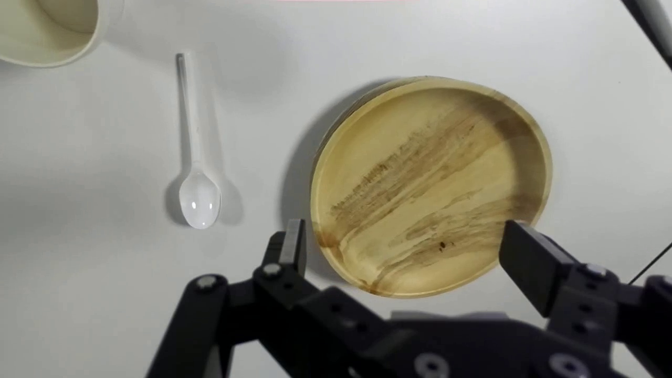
Tell me the distance from the viewpoint to the white plastic spoon at (200, 199). (in mm) Number only. Answer: 386
Is the round wooden plates at (420, 157) nearer than 180 mm to the camera or not? Write 1 for yes and 0 for no. Answer: 0
Which has the larger depth value, the whitish cup at (62, 39) or the surface at (458, 196)? Answer: surface at (458, 196)
